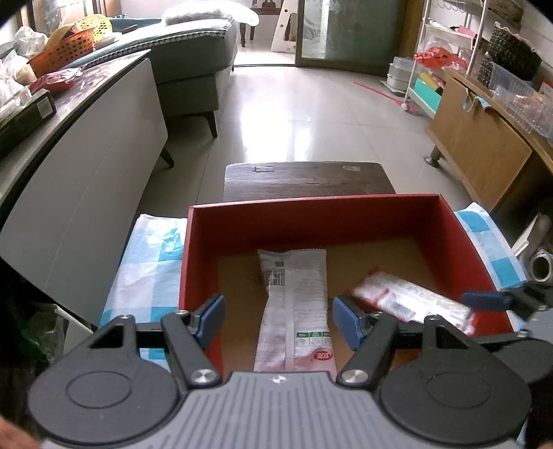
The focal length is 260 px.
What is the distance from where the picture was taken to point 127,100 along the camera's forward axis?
41.6 cm

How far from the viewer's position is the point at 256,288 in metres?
0.252

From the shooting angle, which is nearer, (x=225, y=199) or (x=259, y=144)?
(x=225, y=199)

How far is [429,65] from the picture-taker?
72.1cm

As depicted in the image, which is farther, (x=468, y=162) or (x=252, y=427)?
(x=468, y=162)

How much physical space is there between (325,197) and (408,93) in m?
1.207

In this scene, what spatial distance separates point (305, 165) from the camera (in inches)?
16.08

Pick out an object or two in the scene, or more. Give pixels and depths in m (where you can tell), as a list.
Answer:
- long white packet (293, 303): 0.221 m
- red-and-white packet (411, 303)
- wooden cabinet (480, 152): 0.512 m
- dark wooden stool (307, 179): 0.388 m
- grey sideboard (86, 166): 0.321 m
- red cardboard box (311, 220): 0.254 m

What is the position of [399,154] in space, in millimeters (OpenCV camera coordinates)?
(454, -324, 855)

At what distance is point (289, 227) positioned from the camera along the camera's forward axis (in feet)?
0.842

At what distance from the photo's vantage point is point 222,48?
582mm

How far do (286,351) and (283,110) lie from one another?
1042 mm

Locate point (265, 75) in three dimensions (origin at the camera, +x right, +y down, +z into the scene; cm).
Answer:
(-8.0, -98.0, 129.9)

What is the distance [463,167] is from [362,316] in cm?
75.7

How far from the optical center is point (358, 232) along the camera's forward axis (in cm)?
27.6

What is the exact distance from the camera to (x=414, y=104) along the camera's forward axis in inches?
41.67

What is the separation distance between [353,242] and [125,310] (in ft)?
0.860

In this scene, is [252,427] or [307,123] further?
[307,123]
